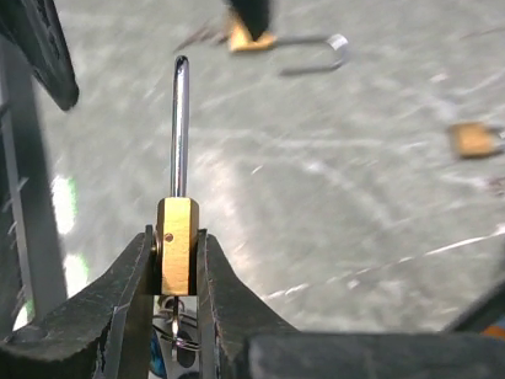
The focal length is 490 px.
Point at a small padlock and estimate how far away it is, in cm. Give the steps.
Position in the image: (474, 139)
Edges: (481, 123), (481, 158)
Apparent size = 158 − 123 = 35 px
Physical size ≈ 3.7 cm
Distance = focal length × physical size ÷ apparent size = 490 × 3.7 ÷ 35 = 51.8 cm
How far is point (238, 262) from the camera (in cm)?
45.3
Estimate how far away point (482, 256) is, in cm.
44.9
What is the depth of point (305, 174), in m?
0.487
